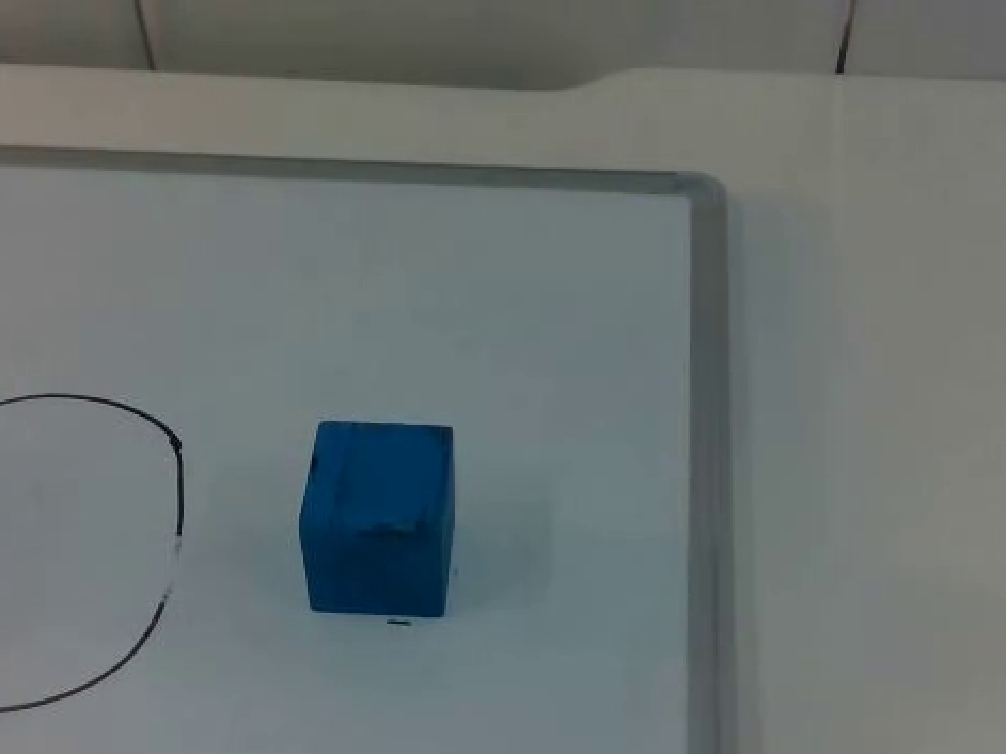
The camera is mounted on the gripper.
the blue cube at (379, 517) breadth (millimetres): 54
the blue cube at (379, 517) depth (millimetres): 442
